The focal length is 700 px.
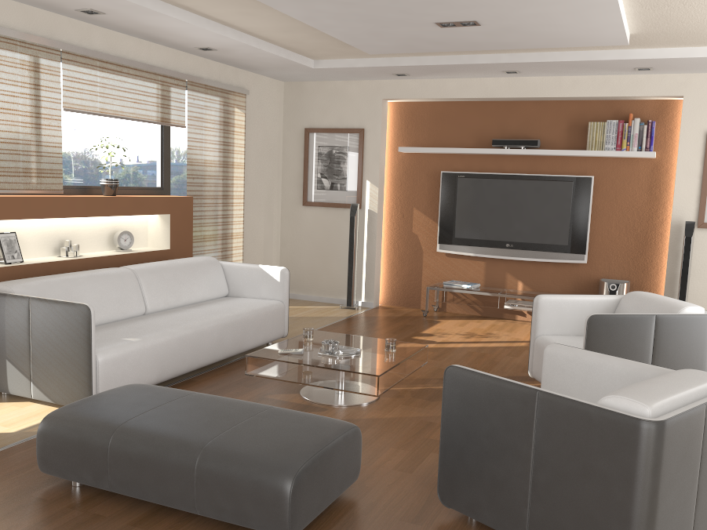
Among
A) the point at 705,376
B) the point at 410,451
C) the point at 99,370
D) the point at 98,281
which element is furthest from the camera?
the point at 98,281

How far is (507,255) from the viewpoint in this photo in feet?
24.1

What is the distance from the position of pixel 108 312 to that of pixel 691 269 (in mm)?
5149

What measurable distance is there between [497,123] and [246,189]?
9.08ft

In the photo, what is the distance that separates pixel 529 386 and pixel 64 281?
322 centimetres

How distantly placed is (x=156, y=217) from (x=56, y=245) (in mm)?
1065

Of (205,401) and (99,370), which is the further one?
(99,370)

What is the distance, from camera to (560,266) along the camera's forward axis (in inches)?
284

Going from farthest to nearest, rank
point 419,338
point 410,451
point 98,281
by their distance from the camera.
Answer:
point 419,338
point 98,281
point 410,451

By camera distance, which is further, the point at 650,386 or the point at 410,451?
the point at 410,451

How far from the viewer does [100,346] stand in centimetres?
407

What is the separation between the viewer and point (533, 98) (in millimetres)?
7013

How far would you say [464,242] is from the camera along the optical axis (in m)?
7.52

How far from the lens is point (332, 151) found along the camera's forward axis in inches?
311

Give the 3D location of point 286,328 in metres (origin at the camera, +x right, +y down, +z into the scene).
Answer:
(-0.57, 0.54, 5.92)

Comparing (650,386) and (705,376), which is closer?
(650,386)

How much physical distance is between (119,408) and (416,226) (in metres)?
5.15

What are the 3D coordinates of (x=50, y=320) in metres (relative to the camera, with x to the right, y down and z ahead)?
(-1.72, 0.32, 3.99)

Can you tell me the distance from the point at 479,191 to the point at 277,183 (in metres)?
2.34

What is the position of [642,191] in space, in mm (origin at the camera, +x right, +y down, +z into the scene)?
(2855, -725, 6830)

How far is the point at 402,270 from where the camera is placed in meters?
7.94

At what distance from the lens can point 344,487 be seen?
2981mm

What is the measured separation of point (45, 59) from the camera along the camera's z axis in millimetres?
5026
